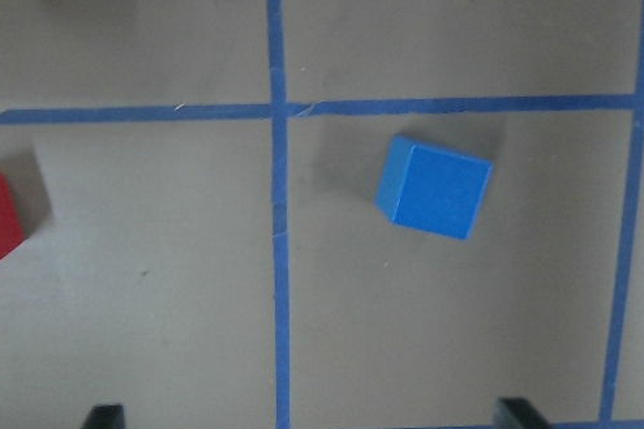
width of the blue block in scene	0.06 m
